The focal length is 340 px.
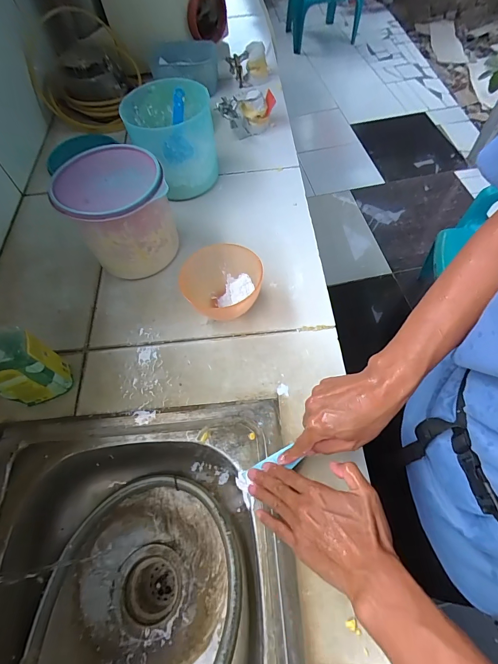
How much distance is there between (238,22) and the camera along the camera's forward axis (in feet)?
3.700

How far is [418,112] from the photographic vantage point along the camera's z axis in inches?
87.17

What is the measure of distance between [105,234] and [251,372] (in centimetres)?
30.0

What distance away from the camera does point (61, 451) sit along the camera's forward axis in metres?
0.485

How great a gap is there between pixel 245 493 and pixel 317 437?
13.4cm

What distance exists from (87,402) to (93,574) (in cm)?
25.2

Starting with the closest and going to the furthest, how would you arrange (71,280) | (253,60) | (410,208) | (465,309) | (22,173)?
(465,309) → (71,280) → (22,173) → (253,60) → (410,208)

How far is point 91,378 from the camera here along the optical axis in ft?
1.717

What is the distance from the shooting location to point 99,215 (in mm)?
475

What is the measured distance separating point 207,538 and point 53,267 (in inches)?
20.76

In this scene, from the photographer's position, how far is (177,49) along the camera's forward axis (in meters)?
0.840

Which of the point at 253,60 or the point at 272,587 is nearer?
the point at 272,587

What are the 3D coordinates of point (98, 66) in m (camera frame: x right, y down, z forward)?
(-0.356, -0.625, 0.805)

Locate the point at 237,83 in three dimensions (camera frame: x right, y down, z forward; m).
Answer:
(-0.031, -0.659, 0.905)

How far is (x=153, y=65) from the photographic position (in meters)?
0.859

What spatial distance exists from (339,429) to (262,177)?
1.901ft

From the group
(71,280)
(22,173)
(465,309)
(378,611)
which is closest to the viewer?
(378,611)

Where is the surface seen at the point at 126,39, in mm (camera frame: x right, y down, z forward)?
(-292, -699, 817)

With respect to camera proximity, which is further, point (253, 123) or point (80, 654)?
point (253, 123)

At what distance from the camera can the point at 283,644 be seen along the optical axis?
1.174 ft

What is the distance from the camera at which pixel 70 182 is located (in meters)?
0.500

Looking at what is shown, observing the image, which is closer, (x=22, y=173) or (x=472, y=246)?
(x=472, y=246)

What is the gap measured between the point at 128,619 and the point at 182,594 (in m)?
0.083
